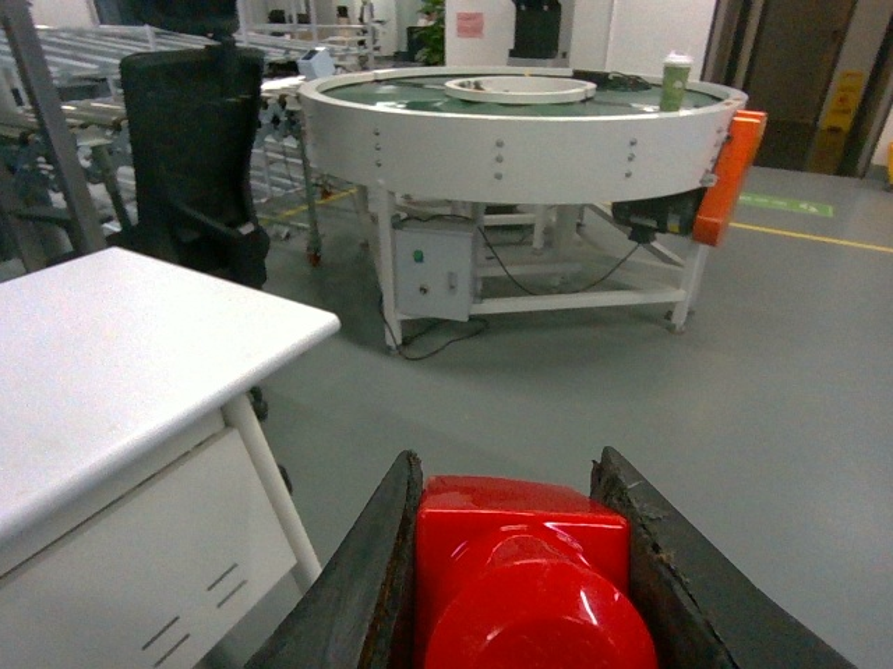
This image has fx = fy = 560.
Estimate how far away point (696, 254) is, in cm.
205.5
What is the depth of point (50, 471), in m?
0.471
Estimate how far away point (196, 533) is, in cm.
72.6
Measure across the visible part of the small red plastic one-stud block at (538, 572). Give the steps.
Actual size ≈ 3.0 cm
Edges: (416, 572), (627, 572)
Size in pixels = 627 - 416 = 211 px
